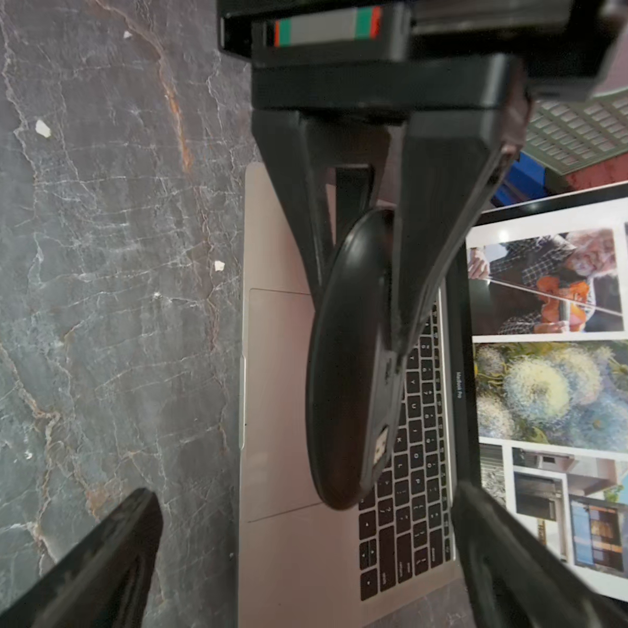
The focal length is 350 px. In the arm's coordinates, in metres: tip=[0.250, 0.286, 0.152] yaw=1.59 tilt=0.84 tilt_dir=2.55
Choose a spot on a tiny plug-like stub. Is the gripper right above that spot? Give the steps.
Tiny plug-like stub: at (381, 447)
Going straight down, the gripper lands at: (180, 438)
Offset right in the image ≈ 0.046 m
Offset up in the image ≈ 0.008 m (measured parallel to the ground, though from here the point appears below the landing spot)
Image right, in the arm's axes = (cos(yaw), sin(yaw)) = (cos(1.59), sin(1.59)) = (-0.019, 1.000)
Image up, in the arm's axes = (-sin(yaw), cos(yaw)) = (-1.000, -0.019)
Move = offset right × image right + offset up × image up = 0.046 × (-0.019, 1.000) + 0.008 × (-1.000, -0.019) = (-0.009, 0.046) m
Target = tip + move = (0.250, 0.286) + (-0.009, 0.046) = (0.241, 0.332) m
Distance to move = √((-0.009)² + 0.046²) = 0.047 m
Lined up (within 0.02 m)? 0.047 ≥ 0.02, so no
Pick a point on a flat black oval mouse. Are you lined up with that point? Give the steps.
Flat black oval mouse: at (349, 370)
Going straight down, the gripper lands at: (180, 438)
Offset right in the image ≈ 0.020 m
Offset up in the image ≈ 0.035 m
Image right, in the arm's axes = (cos(yaw), sin(yaw)) = (cos(1.59), sin(1.59)) = (-0.019, 1.000)
Image up, in the arm's axes = (-sin(yaw), cos(yaw)) = (-1.000, -0.019)
Move = offset right × image right + offset up × image up = 0.020 × (-0.019, 1.000) + 0.035 × (-1.000, -0.019) = (-0.035, 0.019) m
Target = tip + move = (0.250, 0.286) + (-0.035, 0.019) = (0.215, 0.305) m
Distance to move = √((-0.035)² + 0.019²) = 0.040 m
Lined up (within 0.02 m)? 0.040 ≥ 0.02, so no
